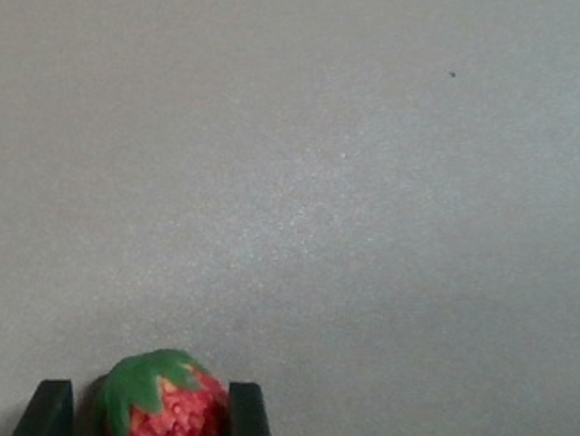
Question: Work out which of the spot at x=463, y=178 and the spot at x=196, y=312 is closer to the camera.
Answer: the spot at x=196, y=312

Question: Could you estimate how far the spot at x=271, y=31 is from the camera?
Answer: ~21.8 centimetres

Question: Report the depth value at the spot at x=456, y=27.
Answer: ~24.6 centimetres

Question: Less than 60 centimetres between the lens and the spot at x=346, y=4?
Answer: yes

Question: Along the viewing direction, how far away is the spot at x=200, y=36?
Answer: ~20.8 centimetres

